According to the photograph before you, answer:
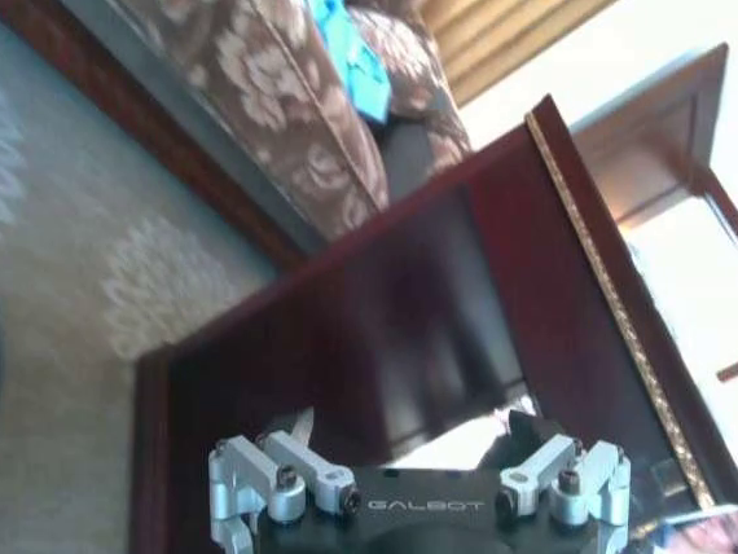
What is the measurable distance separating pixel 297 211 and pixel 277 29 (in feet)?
1.17

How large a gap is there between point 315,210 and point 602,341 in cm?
73.2

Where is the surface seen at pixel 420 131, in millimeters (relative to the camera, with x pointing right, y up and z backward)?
(166, 352, -1357)

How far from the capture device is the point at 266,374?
71.4 centimetres

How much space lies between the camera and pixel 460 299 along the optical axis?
2.058 feet

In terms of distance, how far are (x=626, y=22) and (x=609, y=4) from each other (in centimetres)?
28.1

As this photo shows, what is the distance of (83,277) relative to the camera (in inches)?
30.87

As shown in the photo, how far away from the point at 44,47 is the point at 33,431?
0.48 meters

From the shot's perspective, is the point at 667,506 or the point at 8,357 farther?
the point at 8,357

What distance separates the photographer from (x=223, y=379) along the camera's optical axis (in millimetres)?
742

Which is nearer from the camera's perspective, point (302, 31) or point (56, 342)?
point (56, 342)

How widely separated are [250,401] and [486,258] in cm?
42.0

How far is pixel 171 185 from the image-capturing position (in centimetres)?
108.8

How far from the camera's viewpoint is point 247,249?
4.360 ft

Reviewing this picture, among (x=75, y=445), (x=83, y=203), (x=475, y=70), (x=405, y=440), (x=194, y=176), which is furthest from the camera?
(x=475, y=70)

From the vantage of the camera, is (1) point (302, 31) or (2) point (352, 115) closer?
(1) point (302, 31)

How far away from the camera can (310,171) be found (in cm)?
100.0

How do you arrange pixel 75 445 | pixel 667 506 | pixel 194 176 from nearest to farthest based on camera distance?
1. pixel 667 506
2. pixel 75 445
3. pixel 194 176

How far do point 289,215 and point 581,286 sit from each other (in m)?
0.82

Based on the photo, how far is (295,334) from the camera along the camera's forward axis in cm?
71.6

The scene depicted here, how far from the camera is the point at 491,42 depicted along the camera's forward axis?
3.21 m

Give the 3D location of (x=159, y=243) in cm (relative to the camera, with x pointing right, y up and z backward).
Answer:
(-47.6, 5.7, -98.7)

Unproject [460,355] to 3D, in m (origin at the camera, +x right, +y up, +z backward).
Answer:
(0.132, -0.084, -0.602)
